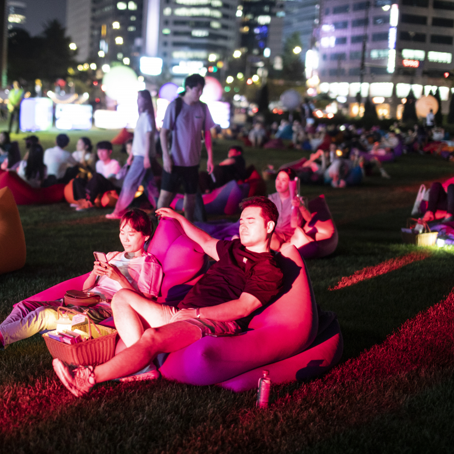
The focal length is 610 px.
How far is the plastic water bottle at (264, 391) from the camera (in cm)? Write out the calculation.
Opposite edges: (266, 370), (261, 408)
Real span ≈ 21.2 cm
Span in pixels = √((266 − 261)² + (408 − 370)²) = 38 px
Distance = focal length × real span / span in pixels = 610 × 21.2 / 38 = 340.3 cm
